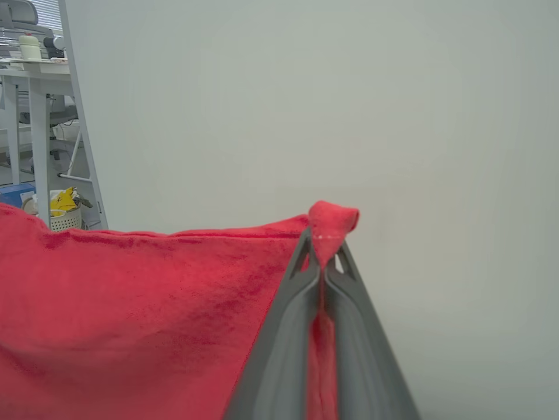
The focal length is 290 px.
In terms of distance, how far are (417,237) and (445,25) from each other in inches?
11.67

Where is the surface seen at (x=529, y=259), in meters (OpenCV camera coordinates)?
(0.363, 0.073, 0.372)

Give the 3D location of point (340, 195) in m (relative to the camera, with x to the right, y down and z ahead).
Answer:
(0.103, -0.025, 0.476)

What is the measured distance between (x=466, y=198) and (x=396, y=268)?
16.1cm

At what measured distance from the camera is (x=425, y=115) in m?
0.375

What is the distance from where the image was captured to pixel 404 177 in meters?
0.418

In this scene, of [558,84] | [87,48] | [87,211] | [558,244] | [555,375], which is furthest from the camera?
[87,211]

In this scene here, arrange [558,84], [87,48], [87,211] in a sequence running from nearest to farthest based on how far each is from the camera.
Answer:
1. [558,84]
2. [87,48]
3. [87,211]

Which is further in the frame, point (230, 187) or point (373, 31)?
point (230, 187)

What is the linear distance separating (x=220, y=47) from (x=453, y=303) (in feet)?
1.900

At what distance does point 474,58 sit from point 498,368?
1.635 ft

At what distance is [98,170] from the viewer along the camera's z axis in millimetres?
761

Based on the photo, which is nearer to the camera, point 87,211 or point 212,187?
point 212,187

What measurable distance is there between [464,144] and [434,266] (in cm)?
19.8

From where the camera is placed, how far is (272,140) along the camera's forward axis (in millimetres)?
501

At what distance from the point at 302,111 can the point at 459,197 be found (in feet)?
0.900

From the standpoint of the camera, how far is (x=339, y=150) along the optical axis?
452 mm

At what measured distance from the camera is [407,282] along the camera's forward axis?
47.1 centimetres

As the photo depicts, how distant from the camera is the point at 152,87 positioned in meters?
0.581

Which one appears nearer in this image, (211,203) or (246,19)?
(246,19)

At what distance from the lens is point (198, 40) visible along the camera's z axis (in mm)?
499

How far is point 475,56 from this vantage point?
0.320 m

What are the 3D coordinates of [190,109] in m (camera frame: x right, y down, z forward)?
(-0.167, -0.189, 0.558)
